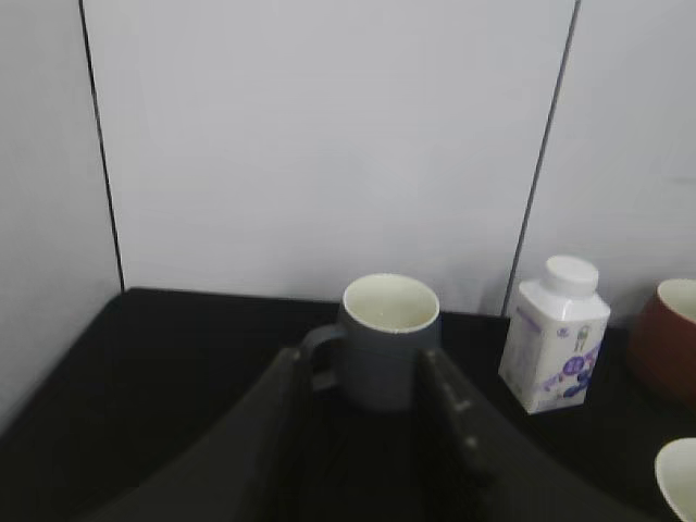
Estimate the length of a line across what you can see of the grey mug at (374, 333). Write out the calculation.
True size ≈ 11.1 cm
Endpoints: (345, 396), (402, 275)
Size in the image = √((402 - 345)² + (396 - 275)²) = 134 px
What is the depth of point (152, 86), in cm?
47.0
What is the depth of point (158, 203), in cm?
51.9
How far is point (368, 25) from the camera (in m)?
0.442
